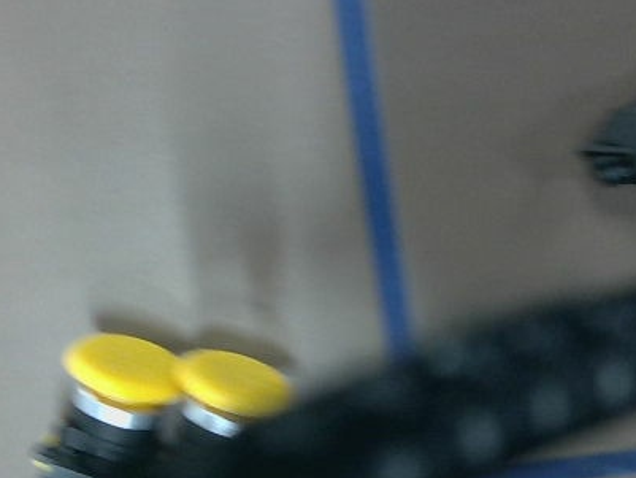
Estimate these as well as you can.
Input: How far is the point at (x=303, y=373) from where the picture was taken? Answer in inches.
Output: about 10.4 inches
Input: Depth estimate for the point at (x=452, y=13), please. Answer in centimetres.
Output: about 24.9 centimetres
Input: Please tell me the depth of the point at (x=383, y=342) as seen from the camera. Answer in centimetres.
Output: about 26.2 centimetres
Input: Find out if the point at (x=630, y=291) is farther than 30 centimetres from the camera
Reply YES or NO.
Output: NO
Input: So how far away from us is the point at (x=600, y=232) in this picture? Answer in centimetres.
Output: about 25.7 centimetres
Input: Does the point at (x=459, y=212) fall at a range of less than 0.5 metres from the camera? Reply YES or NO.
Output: YES
